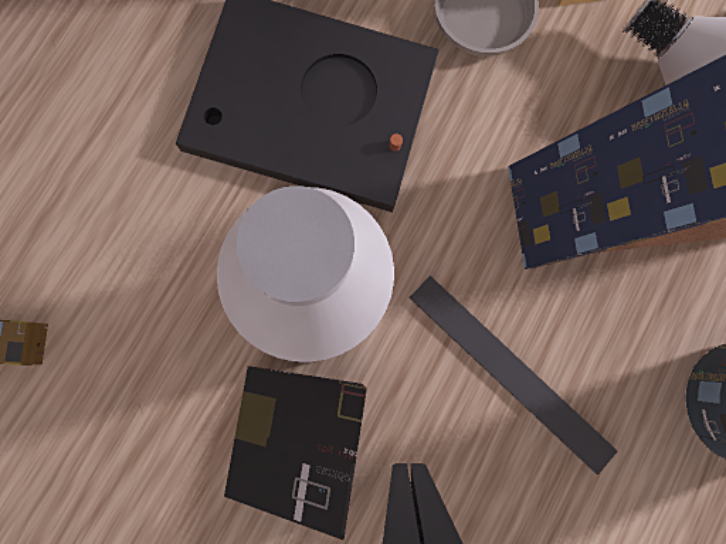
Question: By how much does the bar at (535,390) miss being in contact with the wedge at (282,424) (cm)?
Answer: 5

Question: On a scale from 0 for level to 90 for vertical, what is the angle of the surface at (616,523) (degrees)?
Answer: 0

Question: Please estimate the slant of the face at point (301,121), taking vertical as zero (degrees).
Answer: 90

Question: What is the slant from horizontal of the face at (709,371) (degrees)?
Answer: 90

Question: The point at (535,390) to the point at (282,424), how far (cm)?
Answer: 14

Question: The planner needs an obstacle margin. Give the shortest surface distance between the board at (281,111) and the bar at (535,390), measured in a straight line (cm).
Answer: 4

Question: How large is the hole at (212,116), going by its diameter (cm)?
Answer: 1

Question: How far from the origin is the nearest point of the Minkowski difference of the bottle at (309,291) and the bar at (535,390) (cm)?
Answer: 2

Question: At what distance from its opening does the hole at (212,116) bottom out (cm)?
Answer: 1

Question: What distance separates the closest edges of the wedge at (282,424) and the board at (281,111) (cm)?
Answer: 10

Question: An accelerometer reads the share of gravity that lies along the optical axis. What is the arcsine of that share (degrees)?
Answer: 81

